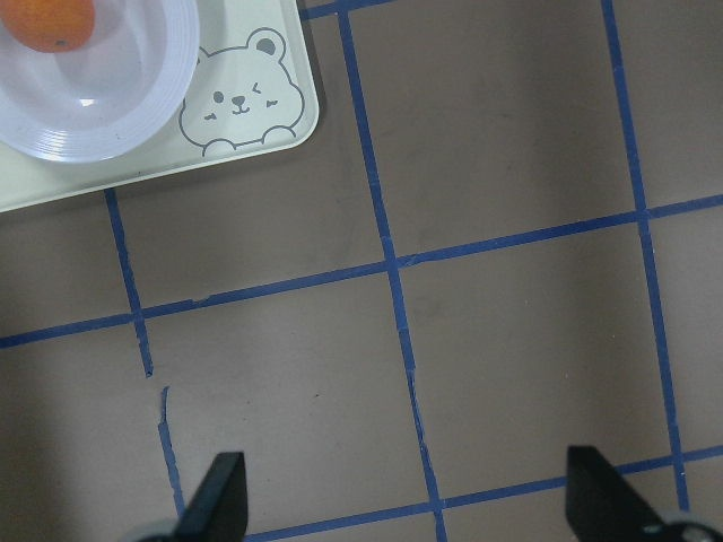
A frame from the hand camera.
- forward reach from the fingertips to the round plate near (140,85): 34 cm
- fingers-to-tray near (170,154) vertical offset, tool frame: up 13 cm
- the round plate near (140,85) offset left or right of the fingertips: left 21 cm
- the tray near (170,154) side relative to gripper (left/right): left
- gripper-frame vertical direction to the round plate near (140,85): up
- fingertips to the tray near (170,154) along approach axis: 34 cm
